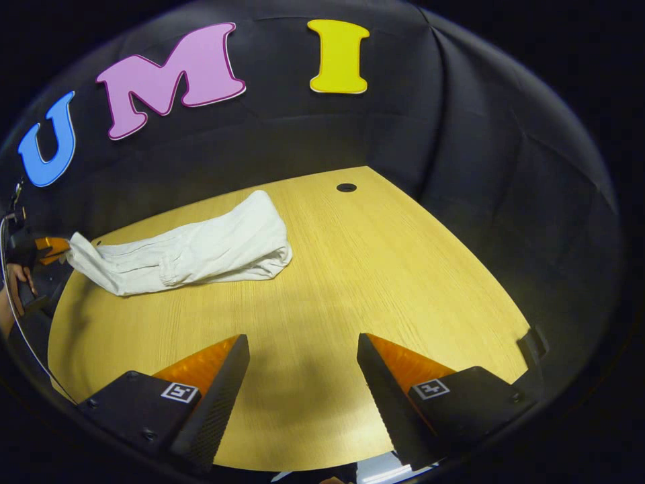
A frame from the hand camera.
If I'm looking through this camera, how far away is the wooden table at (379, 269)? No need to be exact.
About 36 cm.
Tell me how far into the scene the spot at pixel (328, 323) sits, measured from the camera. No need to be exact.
29 cm from the camera.
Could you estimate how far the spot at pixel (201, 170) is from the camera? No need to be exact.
I'd say 51 cm.
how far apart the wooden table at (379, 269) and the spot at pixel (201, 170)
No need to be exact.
Straight line: 54 cm.
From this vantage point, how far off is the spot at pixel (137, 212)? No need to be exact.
I'd estimate 51 cm.
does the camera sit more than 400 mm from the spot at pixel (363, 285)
no
